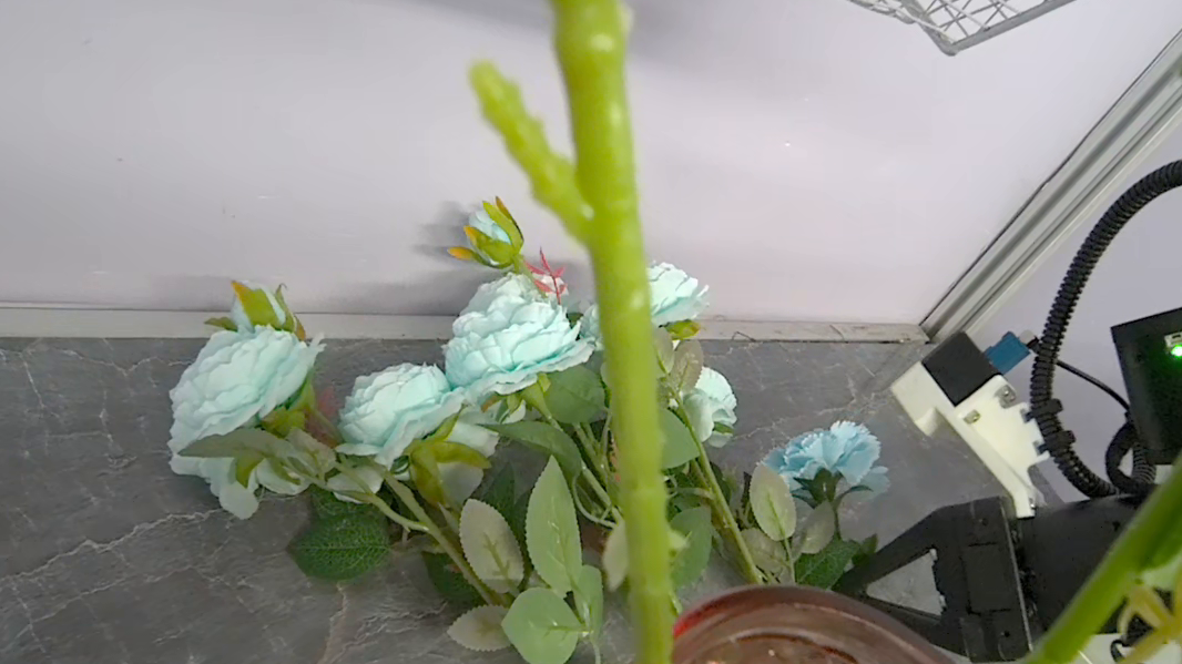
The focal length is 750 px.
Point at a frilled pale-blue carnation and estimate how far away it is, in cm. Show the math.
Pixel: (512, 336)
Endpoints: (445, 362), (563, 309)
Size in pixels = sqrt((563 - 445)^2 + (362 - 309)^2) = 129 px
Physical size ≈ 6.2 cm
Distance from the camera = focal length * physical size / size in pixels = 750 * 6.2 / 129 = 36.0 cm
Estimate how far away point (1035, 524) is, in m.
0.314
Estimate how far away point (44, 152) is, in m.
0.316
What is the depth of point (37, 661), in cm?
26.3
